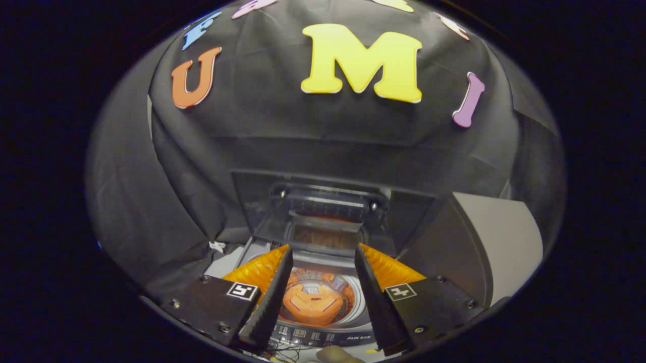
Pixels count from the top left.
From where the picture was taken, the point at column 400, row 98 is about 15.1 inches away.
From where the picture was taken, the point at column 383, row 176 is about 23.3 inches away.
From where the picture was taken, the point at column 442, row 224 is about 9.3 inches away.
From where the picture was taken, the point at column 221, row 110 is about 16.8 inches away.
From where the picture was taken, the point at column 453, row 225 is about 8.2 inches away.
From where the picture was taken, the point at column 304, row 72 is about 14.1 inches away.
